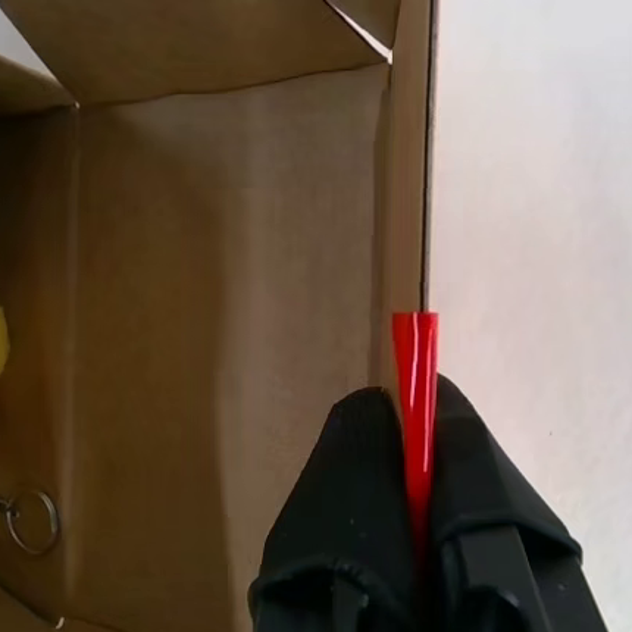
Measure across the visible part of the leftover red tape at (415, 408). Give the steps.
Actual size ~ 2.5 cm
Edges: (415, 312), (415, 540)
Size in the image = 540 - 312 = 228 px
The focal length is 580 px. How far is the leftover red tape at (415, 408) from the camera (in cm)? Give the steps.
Depth = focal length * actual size / size in the image = 580 * 2.5 / 228 = 6.4 cm
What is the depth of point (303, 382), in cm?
17.2
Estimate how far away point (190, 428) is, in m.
0.183
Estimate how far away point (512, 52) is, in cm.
19.0
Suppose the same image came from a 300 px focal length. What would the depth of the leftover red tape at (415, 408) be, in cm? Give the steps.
Depth = focal length * actual size / size in the image = 300 * 2.5 / 228 = 3.3 cm
